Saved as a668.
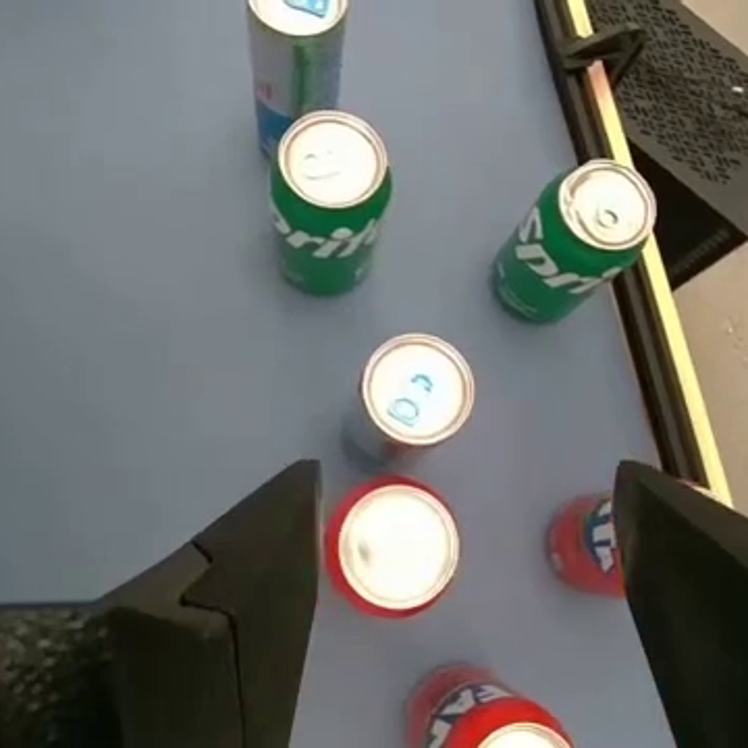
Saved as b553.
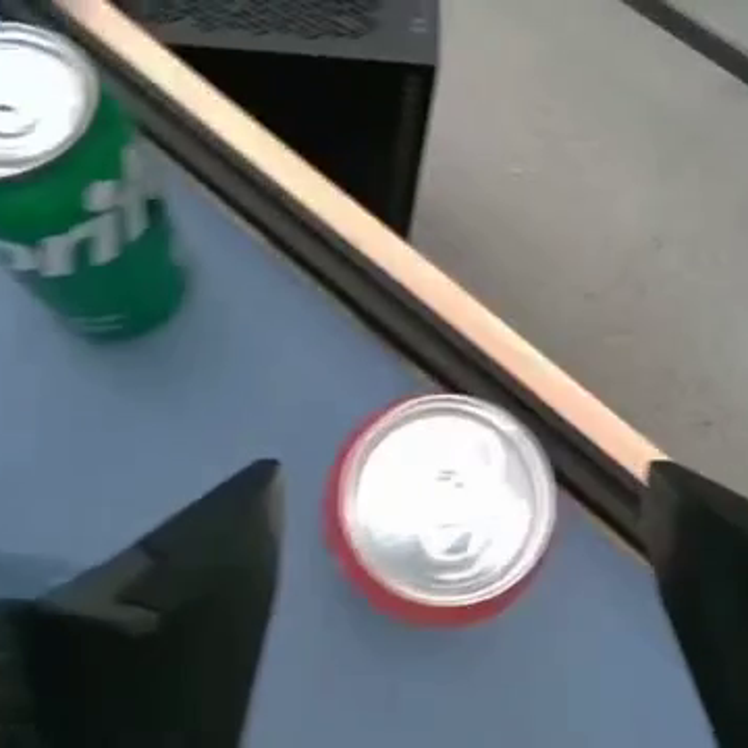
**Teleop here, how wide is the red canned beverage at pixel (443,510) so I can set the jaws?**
Somewhere near 4.5 cm.

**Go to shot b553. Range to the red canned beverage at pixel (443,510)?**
13.4 cm, roughly.

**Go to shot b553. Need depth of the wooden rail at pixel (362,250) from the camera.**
It's roughly 27.3 cm from the lens.

